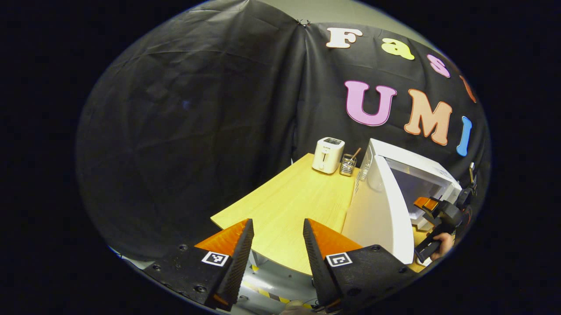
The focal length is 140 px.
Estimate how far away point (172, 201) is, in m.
0.407
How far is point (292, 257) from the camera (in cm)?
25.3
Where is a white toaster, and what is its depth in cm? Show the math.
Position in the image: (328, 154)
Opposite edges: (314, 152), (340, 158)
Span in pixels = sqrt((340 - 314)**2 + (158 - 152)**2) = 27 px
Physical span ~ 13.3 cm
Distance = focal length * physical span / span in pixels = 140 * 13.3 / 27 = 69.0 cm
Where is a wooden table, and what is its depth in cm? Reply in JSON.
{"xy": [289, 205], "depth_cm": 43.6}
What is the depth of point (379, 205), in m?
0.177
